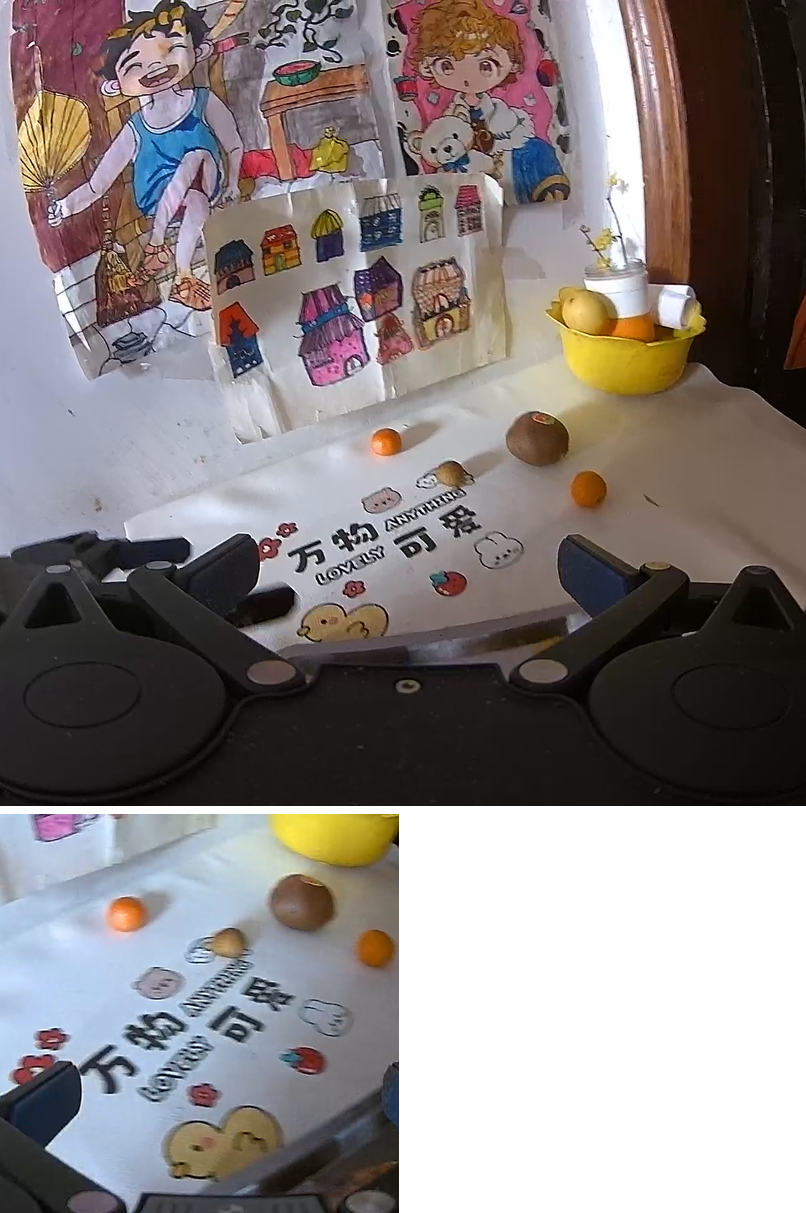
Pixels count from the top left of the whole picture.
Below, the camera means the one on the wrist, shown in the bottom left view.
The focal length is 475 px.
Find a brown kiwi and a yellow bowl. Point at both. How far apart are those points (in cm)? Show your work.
Brown kiwi: at (301, 902), depth ≈ 43.9 cm
Yellow bowl: at (336, 822), depth ≈ 53.6 cm
Difference across the image ≈ 12.1 cm
Depth difference = 53.6 − 43.9 = 9.7 cm
Distance = √(difference across the image² + depth difference²) = √(12.1² + 9.7²) = 15.5 cm
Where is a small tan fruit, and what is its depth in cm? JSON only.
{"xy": [229, 941], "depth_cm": 39.9}
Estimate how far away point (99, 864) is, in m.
0.428
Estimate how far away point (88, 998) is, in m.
0.339
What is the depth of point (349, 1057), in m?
0.331
